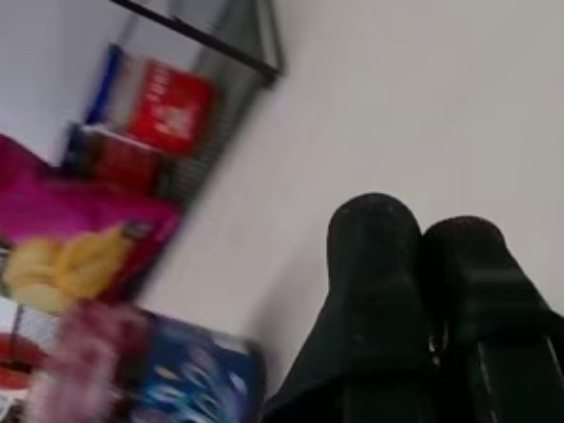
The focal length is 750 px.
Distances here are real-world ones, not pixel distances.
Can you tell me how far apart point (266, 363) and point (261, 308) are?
0.105 feet

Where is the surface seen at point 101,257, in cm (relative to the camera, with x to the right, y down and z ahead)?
(-12.0, 3.1, 51.6)

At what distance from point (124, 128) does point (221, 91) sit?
0.233 feet

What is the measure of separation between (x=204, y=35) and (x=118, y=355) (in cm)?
20.0

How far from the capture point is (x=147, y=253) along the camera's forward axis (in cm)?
53.2

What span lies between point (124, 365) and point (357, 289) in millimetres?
206

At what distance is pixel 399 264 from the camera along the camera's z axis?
0.08 m

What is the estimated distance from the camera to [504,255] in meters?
0.09

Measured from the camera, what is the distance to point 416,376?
0.06 metres

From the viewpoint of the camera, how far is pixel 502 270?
8.0cm

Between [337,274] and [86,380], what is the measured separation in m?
0.20

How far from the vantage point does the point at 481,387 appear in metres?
0.06

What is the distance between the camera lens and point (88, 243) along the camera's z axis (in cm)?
50.6

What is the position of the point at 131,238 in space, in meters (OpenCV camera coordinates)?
(-0.100, 0.018, 0.517)

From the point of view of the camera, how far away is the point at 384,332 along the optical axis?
6.7 cm

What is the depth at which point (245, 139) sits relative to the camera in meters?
0.45

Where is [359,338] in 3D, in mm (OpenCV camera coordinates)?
(7, 11, 67)
